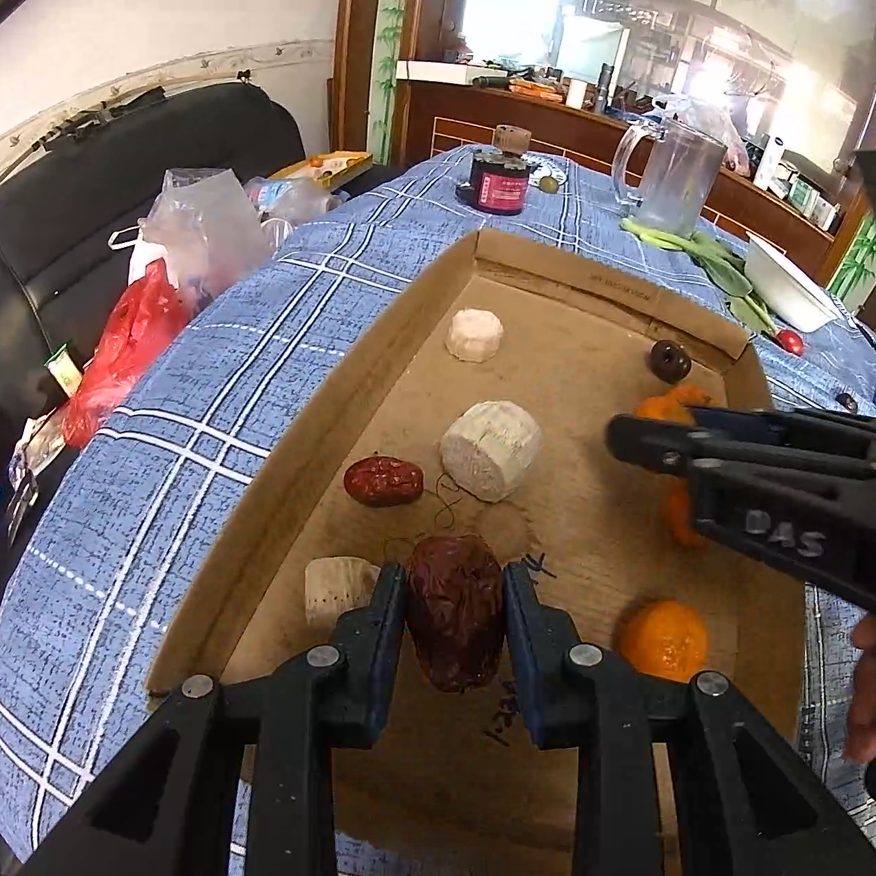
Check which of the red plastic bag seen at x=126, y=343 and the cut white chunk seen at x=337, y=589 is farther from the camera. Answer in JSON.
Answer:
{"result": "red plastic bag"}
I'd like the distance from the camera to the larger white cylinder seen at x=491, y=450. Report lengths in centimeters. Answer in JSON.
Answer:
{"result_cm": 14.8}
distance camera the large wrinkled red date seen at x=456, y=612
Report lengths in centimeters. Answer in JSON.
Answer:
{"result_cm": 10.1}
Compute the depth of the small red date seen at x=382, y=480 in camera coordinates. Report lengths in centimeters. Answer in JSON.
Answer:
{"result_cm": 15.5}
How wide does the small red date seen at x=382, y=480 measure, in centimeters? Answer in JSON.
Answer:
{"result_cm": 2.0}
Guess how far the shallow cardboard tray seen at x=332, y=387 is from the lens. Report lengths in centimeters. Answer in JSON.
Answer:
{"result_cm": 15.5}
